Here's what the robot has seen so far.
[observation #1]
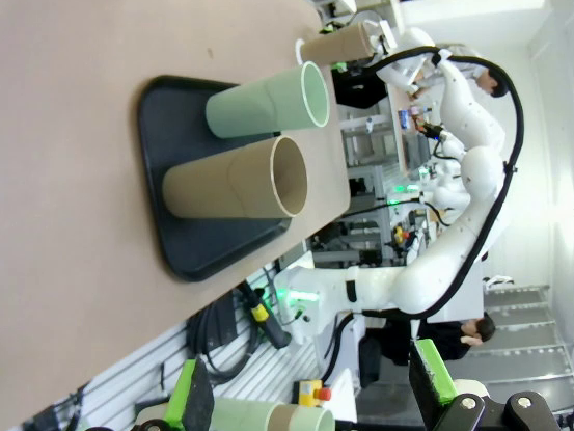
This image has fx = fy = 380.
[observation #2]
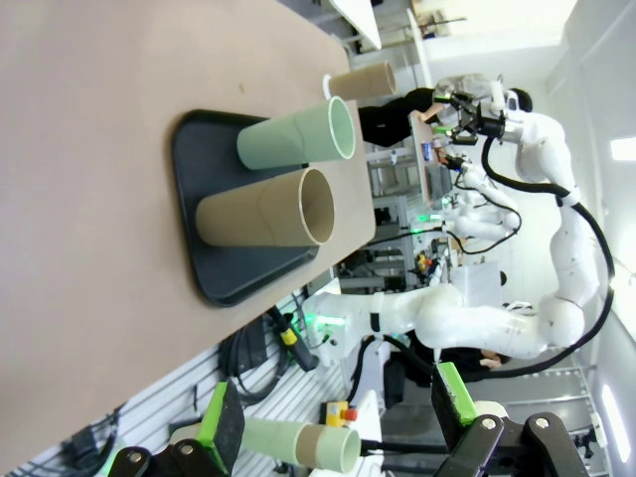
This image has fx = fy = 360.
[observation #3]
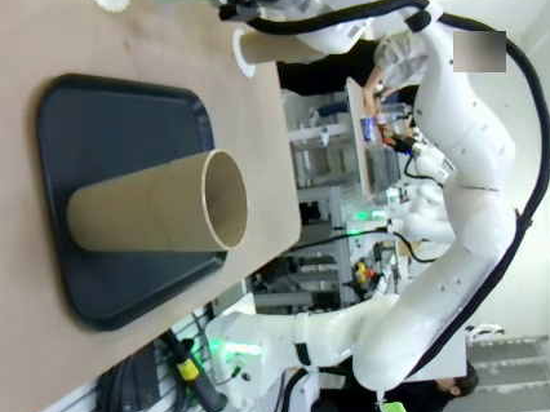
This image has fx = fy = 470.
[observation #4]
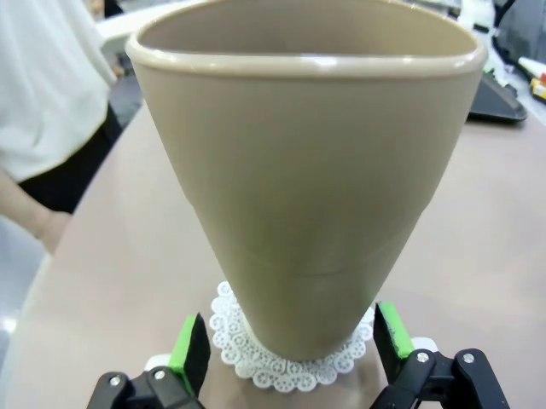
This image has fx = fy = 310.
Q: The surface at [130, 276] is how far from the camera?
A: 0.201m
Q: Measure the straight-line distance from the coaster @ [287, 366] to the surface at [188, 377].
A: 0.077m
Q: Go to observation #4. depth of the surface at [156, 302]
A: 0.187m
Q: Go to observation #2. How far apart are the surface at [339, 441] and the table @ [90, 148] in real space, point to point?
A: 0.564m
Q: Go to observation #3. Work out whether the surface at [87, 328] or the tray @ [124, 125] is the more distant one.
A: the tray @ [124, 125]
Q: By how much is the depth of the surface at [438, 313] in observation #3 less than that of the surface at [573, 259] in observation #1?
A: 2.588m
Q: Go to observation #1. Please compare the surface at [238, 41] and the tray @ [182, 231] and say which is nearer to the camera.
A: the tray @ [182, 231]
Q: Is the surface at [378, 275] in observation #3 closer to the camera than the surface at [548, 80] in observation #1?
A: yes
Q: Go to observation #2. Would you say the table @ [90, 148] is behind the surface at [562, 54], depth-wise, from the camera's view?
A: no
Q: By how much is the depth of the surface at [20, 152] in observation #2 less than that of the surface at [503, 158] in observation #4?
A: 0.042m
